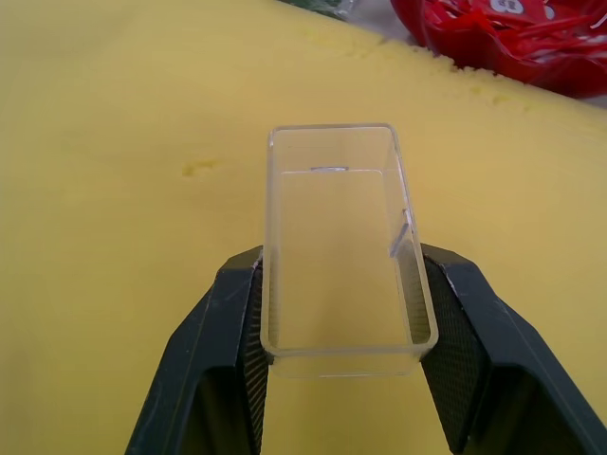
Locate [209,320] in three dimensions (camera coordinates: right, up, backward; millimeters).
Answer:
(-17, -17, -65)

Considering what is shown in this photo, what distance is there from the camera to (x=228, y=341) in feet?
0.20

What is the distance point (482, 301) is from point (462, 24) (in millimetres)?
243

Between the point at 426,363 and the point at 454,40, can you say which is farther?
the point at 454,40

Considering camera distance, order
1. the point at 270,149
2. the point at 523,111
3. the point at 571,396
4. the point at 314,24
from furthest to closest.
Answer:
the point at 314,24 → the point at 523,111 → the point at 270,149 → the point at 571,396

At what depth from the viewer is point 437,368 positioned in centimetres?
7.4

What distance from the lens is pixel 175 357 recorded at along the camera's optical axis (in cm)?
6.1

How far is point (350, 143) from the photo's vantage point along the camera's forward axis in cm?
11.1

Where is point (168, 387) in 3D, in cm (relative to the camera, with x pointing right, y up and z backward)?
(-2.1, -2.5, -5.7)

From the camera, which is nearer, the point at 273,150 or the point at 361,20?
the point at 273,150

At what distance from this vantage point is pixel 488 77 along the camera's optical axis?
24.2cm

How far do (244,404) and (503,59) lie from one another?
0.27 metres

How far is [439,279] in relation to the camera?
0.07m

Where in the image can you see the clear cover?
(341, 247)

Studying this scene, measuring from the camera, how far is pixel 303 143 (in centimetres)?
11.1

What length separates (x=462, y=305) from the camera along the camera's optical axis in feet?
0.21

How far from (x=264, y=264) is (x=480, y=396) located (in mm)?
47

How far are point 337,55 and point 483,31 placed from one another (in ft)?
0.31
